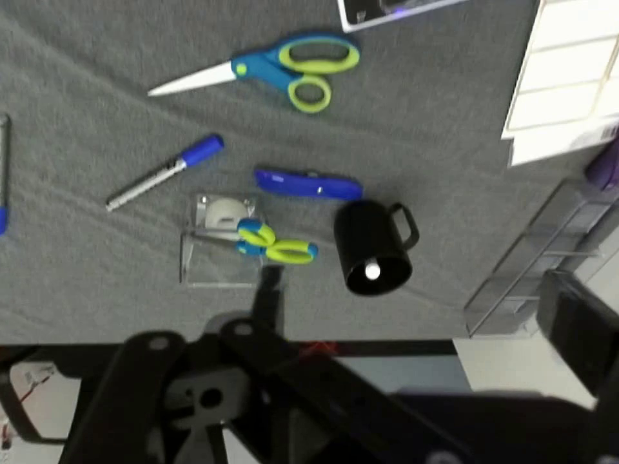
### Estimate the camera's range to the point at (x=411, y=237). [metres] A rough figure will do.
0.56

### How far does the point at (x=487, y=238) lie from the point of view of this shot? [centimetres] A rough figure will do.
71

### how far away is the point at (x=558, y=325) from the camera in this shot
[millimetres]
145

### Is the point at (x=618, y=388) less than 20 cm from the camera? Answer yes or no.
yes

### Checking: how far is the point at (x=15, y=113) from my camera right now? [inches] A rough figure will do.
19

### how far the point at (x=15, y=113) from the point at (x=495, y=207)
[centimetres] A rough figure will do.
59

